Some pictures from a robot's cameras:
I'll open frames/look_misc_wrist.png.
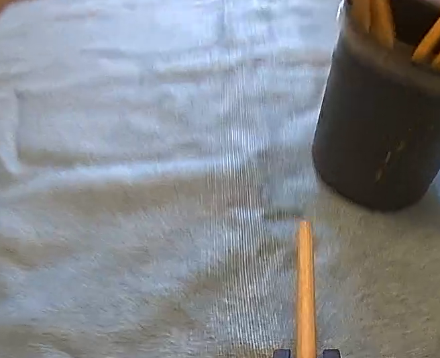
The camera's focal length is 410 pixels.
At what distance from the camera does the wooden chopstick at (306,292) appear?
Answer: around 0.139 metres
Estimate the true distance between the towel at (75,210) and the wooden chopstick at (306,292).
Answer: around 0.143 metres
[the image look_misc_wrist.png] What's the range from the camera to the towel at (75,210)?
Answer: around 0.224 metres
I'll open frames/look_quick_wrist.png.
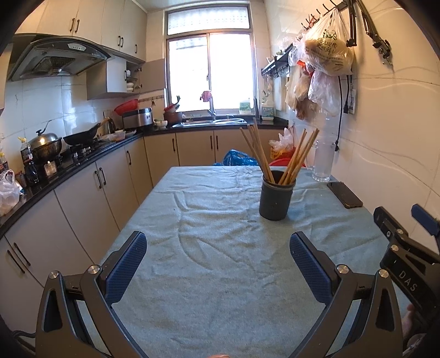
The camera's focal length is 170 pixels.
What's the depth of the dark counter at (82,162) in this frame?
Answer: around 0.765 metres
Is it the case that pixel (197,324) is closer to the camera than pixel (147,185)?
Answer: yes
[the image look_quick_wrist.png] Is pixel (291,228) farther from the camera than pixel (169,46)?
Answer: no
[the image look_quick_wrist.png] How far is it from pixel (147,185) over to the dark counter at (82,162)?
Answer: around 0.909 metres
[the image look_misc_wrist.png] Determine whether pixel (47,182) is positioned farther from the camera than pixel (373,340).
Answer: yes
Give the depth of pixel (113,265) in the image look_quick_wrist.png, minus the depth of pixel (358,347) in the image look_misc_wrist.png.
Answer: -0.097 metres
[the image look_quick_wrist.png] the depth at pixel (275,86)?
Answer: around 1.545 metres
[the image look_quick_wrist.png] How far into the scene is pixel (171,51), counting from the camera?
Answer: around 1.673 metres
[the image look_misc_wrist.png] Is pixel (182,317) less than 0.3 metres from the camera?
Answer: yes
